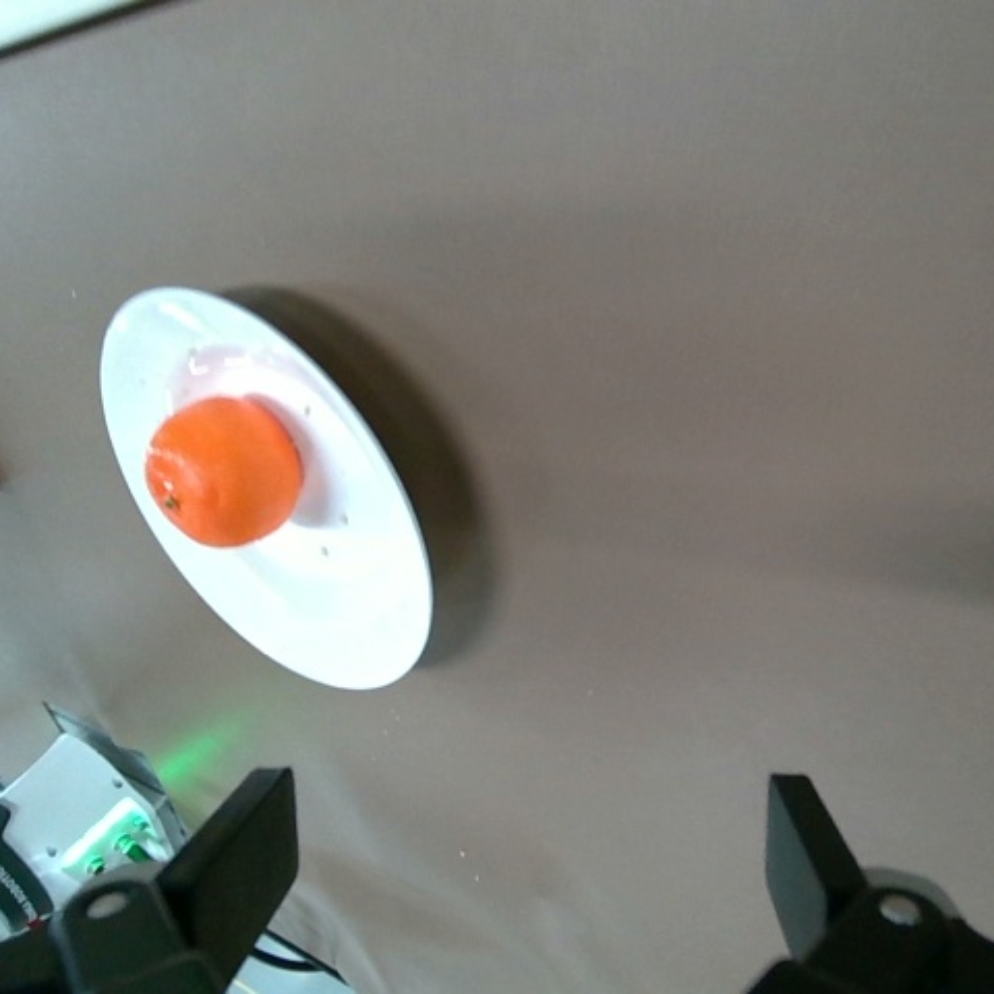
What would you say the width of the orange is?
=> 2.6 in
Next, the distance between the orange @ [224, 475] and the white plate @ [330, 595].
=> 4.0 in
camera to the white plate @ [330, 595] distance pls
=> 17.3 in
